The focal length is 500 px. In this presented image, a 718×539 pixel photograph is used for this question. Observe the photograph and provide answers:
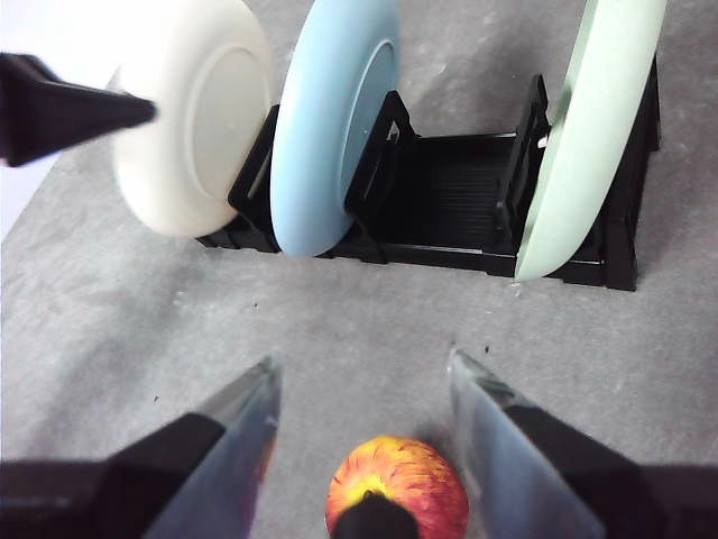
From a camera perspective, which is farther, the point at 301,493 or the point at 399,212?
the point at 399,212

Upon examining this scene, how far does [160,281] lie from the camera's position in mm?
530

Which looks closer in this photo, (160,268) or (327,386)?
(327,386)

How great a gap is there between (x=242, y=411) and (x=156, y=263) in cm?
49.9

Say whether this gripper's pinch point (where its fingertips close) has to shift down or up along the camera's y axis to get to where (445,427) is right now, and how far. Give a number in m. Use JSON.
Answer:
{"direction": "down", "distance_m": 0.075}

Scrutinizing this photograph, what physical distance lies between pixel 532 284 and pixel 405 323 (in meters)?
0.093

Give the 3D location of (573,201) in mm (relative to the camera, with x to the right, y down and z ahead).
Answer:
(85, -27, 210)

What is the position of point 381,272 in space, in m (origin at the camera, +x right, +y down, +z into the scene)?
(0.011, 0.003, 0.402)

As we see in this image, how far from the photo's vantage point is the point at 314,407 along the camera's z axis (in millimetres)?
370

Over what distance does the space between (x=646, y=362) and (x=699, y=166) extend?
0.135 metres

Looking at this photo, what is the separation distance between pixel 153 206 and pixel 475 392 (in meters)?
0.317

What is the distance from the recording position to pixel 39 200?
76.5 centimetres

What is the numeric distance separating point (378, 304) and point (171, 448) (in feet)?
1.010

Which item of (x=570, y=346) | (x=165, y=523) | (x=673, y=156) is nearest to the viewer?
(x=165, y=523)

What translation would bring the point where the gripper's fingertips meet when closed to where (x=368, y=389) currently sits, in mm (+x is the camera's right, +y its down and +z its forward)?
(1, 60, 224)

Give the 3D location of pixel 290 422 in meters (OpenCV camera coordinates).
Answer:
(-0.057, 0.114, 0.372)

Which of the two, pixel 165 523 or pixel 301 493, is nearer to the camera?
pixel 165 523

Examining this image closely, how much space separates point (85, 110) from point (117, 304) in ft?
1.019

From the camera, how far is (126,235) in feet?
1.983

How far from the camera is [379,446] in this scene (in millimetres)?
271

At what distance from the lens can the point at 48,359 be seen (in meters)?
0.557

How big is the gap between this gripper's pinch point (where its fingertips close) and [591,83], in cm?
13.1

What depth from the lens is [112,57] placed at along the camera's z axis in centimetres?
86.7

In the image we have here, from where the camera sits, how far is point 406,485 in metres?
0.251

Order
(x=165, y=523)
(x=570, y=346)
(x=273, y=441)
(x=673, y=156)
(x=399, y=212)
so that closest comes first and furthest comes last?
(x=165, y=523) → (x=273, y=441) → (x=570, y=346) → (x=673, y=156) → (x=399, y=212)

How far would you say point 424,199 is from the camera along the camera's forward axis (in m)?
0.410

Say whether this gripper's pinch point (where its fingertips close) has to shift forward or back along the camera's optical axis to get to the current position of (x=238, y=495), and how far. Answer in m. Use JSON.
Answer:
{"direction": "back", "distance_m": 0.036}
